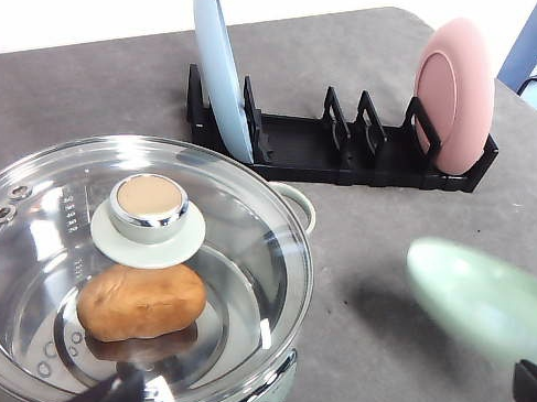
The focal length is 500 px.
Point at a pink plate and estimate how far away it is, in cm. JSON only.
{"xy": [454, 91], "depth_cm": 62.1}
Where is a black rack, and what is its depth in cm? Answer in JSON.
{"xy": [333, 152], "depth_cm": 70.8}
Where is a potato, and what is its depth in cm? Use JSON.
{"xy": [141, 302], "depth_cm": 38.1}
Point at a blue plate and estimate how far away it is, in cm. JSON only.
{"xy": [221, 69], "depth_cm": 50.2}
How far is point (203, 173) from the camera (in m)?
0.431
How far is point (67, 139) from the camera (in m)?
0.598
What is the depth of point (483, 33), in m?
0.610
